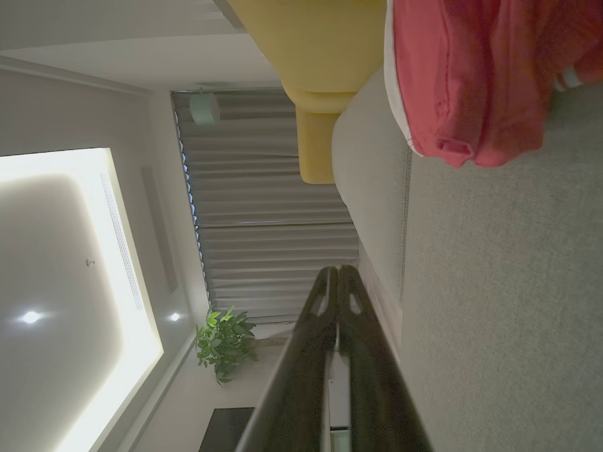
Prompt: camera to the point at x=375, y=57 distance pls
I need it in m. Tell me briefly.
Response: About 0.77 metres from the camera.

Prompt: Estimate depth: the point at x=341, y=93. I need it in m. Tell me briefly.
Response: Approximately 1.58 metres.

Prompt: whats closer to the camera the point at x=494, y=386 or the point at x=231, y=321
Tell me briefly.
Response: the point at x=494, y=386

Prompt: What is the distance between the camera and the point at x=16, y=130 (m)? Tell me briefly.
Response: 2.17 metres from the camera.

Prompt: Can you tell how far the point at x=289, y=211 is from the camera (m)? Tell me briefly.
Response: I'd say 3.99 metres.

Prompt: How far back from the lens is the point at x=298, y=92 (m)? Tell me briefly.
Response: Its depth is about 1.64 metres.

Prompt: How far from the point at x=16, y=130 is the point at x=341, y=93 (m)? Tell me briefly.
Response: They're about 2.13 metres apart.

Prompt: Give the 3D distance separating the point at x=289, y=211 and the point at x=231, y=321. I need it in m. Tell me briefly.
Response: Looks like 1.50 metres.

